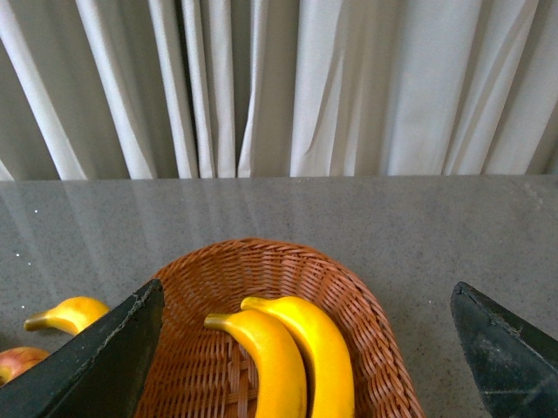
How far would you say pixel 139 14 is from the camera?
53.7 cm

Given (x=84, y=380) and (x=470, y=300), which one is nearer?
(x=84, y=380)

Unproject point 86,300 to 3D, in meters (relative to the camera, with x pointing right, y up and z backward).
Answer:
(-0.203, -0.093, -0.363)

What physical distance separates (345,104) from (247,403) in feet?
1.518

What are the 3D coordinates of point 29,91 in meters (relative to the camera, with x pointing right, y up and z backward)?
(-0.415, 0.202, -0.571)

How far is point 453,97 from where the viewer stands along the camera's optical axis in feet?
1.803

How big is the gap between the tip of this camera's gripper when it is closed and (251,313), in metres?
0.243

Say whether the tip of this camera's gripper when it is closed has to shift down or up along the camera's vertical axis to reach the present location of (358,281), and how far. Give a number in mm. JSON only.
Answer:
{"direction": "down", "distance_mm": 44}

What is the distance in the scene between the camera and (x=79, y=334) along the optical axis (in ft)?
0.240

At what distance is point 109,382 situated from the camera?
72mm

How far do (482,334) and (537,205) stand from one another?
61.2 cm

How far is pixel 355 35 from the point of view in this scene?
50.8cm

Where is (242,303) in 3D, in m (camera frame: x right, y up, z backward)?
(-0.036, -0.091, -0.348)

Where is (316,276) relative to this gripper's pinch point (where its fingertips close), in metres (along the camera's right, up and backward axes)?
(0.031, -0.045, -0.267)

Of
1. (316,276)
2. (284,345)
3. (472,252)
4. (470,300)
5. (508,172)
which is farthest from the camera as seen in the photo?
(508,172)

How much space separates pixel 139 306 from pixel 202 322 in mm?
298

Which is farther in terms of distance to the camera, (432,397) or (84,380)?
(432,397)

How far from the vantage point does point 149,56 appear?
0.572 metres

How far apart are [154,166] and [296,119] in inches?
11.45

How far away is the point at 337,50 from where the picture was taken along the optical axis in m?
0.506

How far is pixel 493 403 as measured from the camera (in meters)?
0.084

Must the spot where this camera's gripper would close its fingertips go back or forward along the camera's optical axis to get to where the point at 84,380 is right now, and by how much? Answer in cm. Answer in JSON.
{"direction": "back", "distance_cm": 3.6}

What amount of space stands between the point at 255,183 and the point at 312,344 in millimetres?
397

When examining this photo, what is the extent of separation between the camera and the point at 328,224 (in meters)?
0.533

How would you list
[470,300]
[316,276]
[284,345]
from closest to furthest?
[470,300] → [284,345] → [316,276]

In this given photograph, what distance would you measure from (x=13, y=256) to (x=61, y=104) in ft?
0.904
